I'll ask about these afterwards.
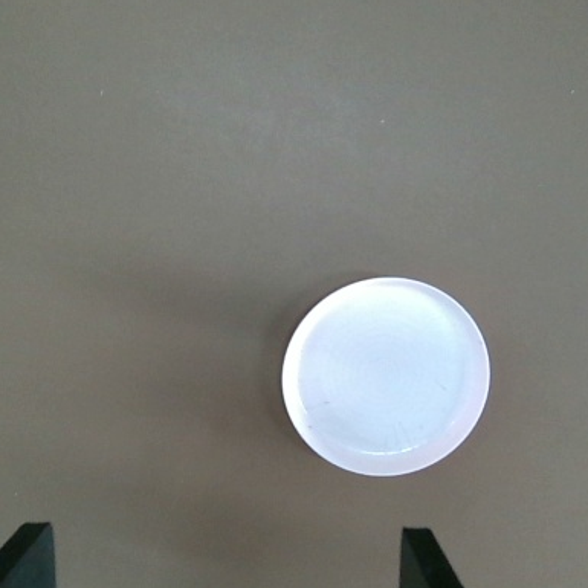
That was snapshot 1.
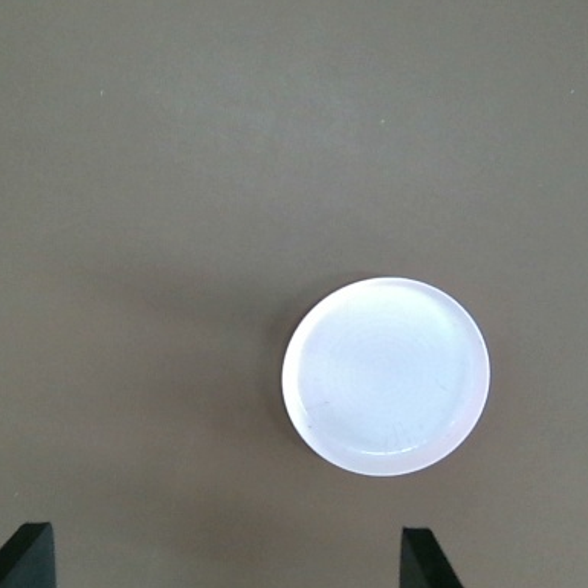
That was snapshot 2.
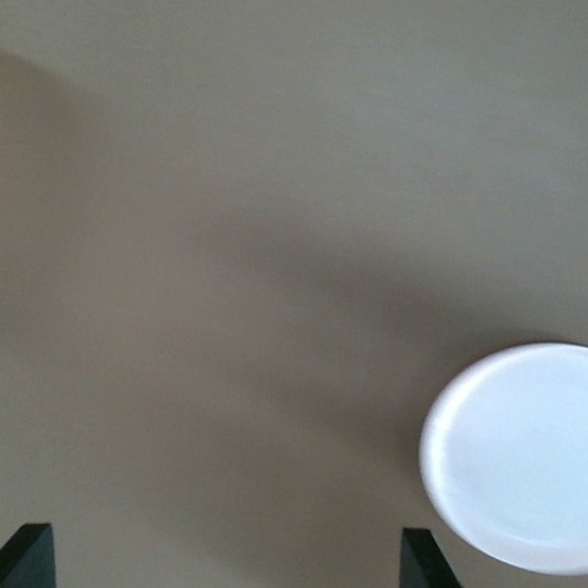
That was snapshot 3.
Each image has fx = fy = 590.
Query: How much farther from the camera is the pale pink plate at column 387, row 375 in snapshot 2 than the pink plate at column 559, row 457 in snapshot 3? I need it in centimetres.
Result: 8.9 cm.
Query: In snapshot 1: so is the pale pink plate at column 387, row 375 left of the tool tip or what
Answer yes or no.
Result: No.
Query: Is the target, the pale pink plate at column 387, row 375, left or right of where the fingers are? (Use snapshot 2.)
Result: Right.
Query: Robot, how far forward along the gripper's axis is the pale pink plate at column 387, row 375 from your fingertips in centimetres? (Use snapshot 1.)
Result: 37.7 cm.
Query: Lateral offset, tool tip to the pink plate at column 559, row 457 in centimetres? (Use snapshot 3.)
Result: Right by 23.5 cm.
